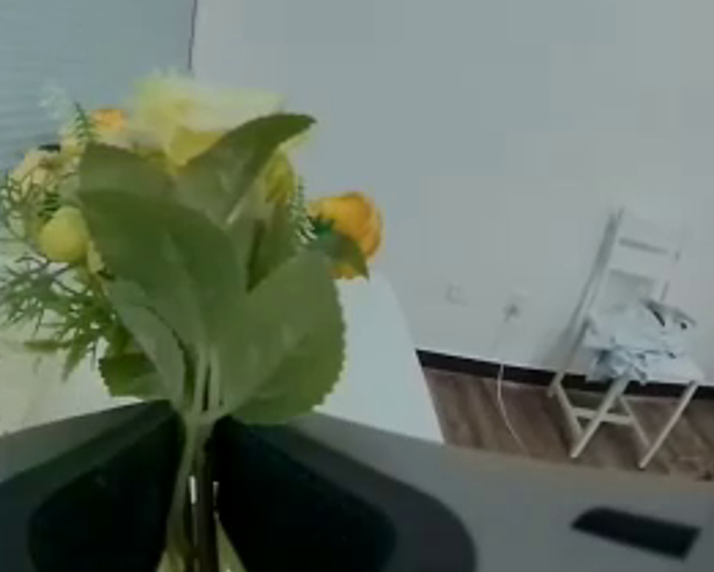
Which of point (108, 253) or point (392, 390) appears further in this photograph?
point (392, 390)

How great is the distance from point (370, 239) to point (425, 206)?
1448mm

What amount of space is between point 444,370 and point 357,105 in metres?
1.25

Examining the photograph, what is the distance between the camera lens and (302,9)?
3.755ft

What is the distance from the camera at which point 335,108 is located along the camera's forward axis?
1.32 m

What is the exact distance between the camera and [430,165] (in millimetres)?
1500

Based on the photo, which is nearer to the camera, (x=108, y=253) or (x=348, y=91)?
(x=108, y=253)

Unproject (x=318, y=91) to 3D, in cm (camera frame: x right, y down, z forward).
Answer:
(-9.7, -63.4, 127.8)

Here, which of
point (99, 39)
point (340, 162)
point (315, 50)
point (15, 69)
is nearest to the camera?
point (15, 69)

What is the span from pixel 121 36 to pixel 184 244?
86.0 cm

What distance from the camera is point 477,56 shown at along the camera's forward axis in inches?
53.74

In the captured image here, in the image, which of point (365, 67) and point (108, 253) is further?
point (365, 67)

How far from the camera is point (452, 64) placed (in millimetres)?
1356

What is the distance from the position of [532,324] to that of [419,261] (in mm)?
643

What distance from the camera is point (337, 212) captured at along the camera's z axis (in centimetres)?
15.9

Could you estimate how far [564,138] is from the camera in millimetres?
1572

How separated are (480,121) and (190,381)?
5.180 ft

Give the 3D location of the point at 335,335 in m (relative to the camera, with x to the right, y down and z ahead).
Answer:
(-0.005, 0.012, 0.100)

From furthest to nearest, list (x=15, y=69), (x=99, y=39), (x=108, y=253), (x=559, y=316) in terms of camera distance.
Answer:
(x=559, y=316) → (x=99, y=39) → (x=15, y=69) → (x=108, y=253)

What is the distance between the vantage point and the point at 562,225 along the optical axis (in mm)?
1732

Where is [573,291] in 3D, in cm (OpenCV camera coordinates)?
(94.4, 4.3, 187.9)

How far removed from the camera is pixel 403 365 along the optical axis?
53.8 centimetres
